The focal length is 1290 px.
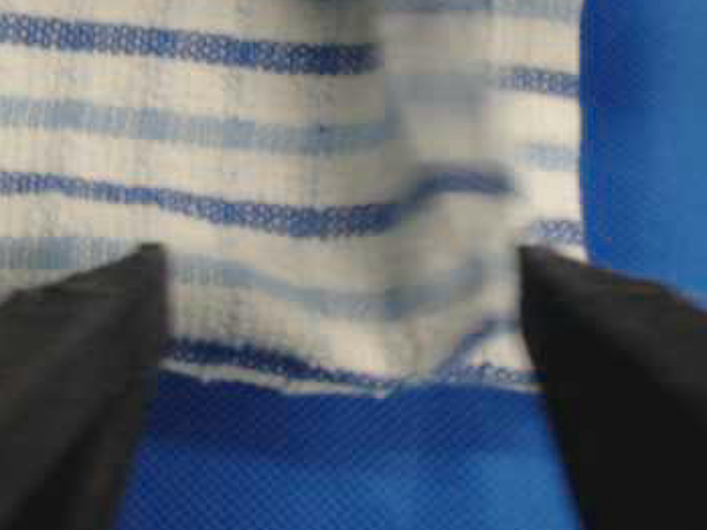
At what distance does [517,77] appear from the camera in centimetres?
22.0

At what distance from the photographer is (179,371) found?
0.206 m

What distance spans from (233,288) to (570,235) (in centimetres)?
5.8

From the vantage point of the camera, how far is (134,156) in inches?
8.20

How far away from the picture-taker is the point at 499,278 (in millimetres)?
204

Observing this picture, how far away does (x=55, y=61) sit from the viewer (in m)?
0.211

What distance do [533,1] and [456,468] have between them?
0.082m

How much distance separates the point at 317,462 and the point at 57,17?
85 millimetres

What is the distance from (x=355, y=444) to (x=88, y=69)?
7.6 centimetres

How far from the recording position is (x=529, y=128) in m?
0.218

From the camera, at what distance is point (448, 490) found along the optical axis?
0.688 ft

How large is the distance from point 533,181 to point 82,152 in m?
0.075

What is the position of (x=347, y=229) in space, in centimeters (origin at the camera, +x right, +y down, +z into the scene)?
(-0.1, -0.6, 20.9)

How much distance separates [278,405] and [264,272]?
0.074 feet

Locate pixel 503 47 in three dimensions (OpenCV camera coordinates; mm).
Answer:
(26, -37, 222)

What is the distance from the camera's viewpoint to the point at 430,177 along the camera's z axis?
21.2 cm

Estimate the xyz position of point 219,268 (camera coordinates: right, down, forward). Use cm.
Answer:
(-2.1, 0.0, 20.1)

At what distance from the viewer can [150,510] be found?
201mm
